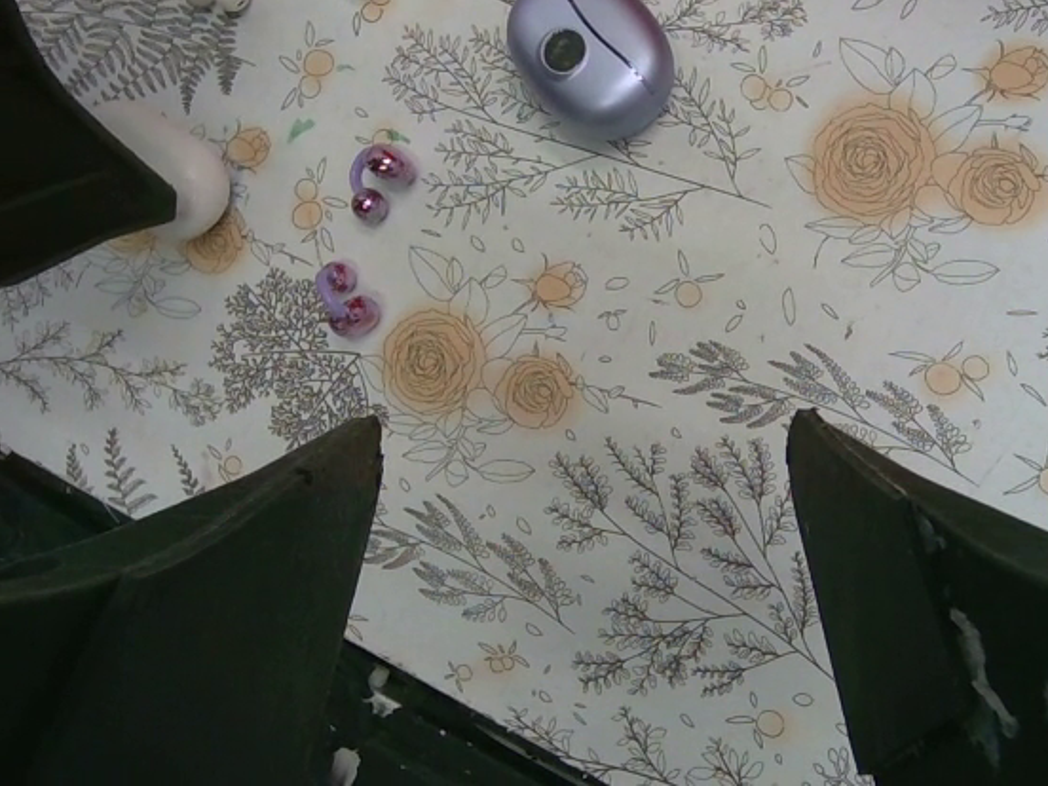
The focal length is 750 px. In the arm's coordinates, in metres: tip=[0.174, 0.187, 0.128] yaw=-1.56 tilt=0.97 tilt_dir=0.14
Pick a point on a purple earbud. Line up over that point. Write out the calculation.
Purple earbud: at (386, 160)
Spot straight below the gripper: (650, 421)
Offset right in the picture ~ -0.094 m
Offset up in the picture ~ 0.094 m
Picture right, in the arm's axes = (cos(yaw), sin(yaw)) = (cos(-1.56), sin(-1.56)) = (0.011, -1.000)
Picture up, in the arm's axes = (-sin(yaw), cos(yaw)) = (1.000, 0.011)
Move = offset right * picture right + offset up * picture up = -0.094 * (0.011, -1.000) + 0.094 * (1.000, 0.011) = (0.093, 0.095) m
New position = tip + move = (0.174, 0.187) + (0.093, 0.095) = (0.267, 0.282) m
Length of the move = sqrt(0.093**2 + 0.095**2) = 0.133 m
Lined up already (within 0.02 m)? 0.133 >= 0.02, so no
